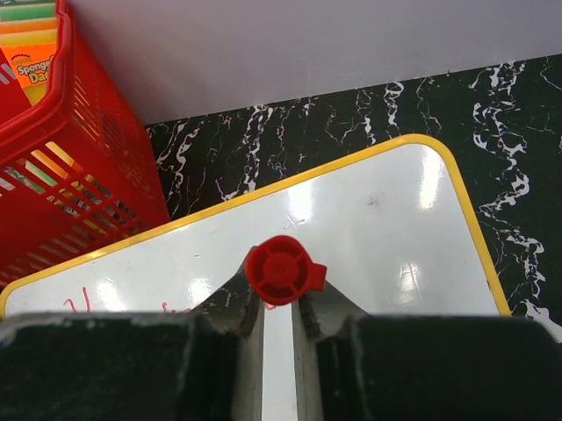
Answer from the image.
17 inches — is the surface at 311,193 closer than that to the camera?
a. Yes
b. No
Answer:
a
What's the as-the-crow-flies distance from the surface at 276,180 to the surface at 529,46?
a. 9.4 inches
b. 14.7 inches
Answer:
b
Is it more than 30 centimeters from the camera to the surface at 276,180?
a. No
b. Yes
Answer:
b
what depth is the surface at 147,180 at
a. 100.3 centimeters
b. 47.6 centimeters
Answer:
b
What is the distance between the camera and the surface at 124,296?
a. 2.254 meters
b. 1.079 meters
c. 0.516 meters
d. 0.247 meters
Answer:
d
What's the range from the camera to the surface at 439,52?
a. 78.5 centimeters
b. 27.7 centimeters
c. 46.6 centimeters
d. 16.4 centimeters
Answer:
c
